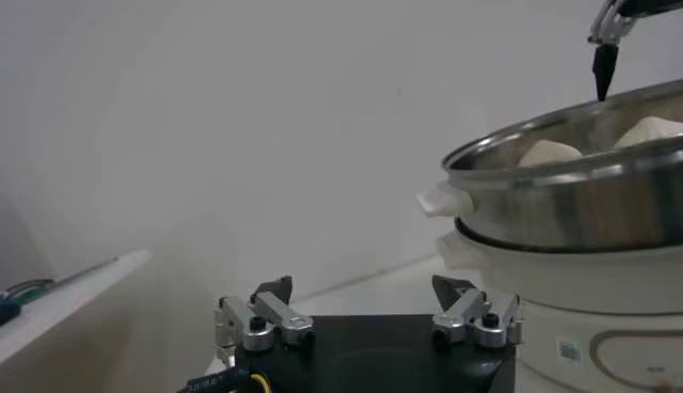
camera-to-spot at pixel (427, 64) minus camera-to-steamer @ (576, 202)? Reply in plain English.
=> Just about 37.7 cm.
What is the distance between the camera and the spot at pixel (586, 65)? Reply in plain English.
=> It's roughly 62.4 cm from the lens.
How far does the spot at pixel (399, 293) lie from the point of view of this shot? Reply in plain English.
=> It's roughly 60.1 cm from the lens.
Work out whether the spot at pixel (17, 209) or the spot at pixel (89, 295) is the more distant one. Reply in plain English.
=> My answer is the spot at pixel (17, 209).
Estimate the distance from the camera to the spot at pixel (350, 125). Reply in plain English.
=> The depth is 64.6 cm.
Estimate depth: the spot at pixel (62, 293). Reply in plain English.
=> Its depth is about 47.8 cm.
How far do you reckon the steamer @ (576, 202) is from the spot at pixel (427, 64)? Reply in plain English.
=> Somewhere around 45.0 cm.
